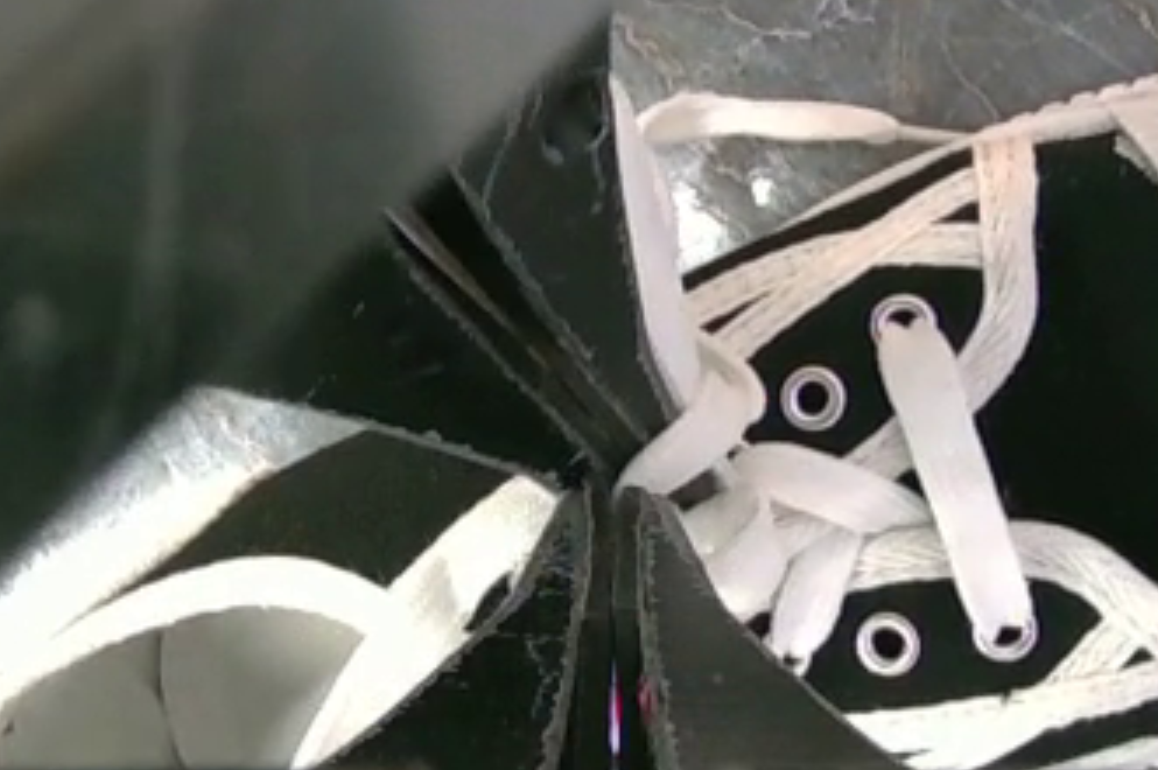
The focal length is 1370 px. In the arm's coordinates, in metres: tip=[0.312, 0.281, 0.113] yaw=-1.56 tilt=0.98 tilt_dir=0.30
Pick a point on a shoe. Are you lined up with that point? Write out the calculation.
Shoe: at (1114, 435)
Spot straight below the gripper: (848, 483)
Error right in the image ≈ 0.047 m
Error up in the image ≈ 0.009 m
Image right, in the arm's axes = (cos(yaw), sin(yaw)) = (cos(-1.56), sin(-1.56)) = (0.011, -1.000)
Image up, in the arm's axes = (-sin(yaw), cos(yaw)) = (1.000, 0.011)
Move = error right × image right + error up × image up = 0.047 × (0.011, -1.000) + 0.009 × (1.000, 0.011) = (0.010, -0.047) m
Target = tip + move = (0.312, 0.281) + (0.010, -0.047) = (0.322, 0.234) m
Distance to move = √(0.010² + (-0.047)²) = 0.048 m
Lined up (within 0.02 m)? 0.048 ≥ 0.02, so no
